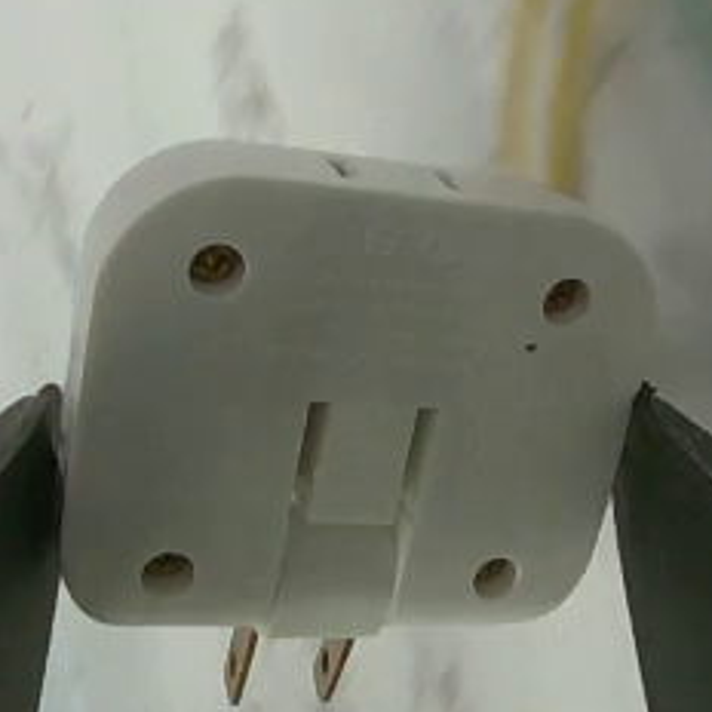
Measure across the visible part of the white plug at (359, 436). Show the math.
Physical size ~ 6.2 cm
Opposite edges: (66, 401), (614, 467)
Size in the image = sqrt((614 - 66)**2 + (467 - 401)**2) = 552 px
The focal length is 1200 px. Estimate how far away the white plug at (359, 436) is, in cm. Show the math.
Distance from the camera = focal length * physical size / size in the image = 1200 * 6.2 / 552 = 13.5 cm
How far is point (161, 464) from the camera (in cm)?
12.6
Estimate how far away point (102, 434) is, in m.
0.124
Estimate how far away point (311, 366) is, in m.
0.126
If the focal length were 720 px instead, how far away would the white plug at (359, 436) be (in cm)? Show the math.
Distance from the camera = focal length * physical size / size in the image = 720 * 6.2 / 552 = 8.1 cm
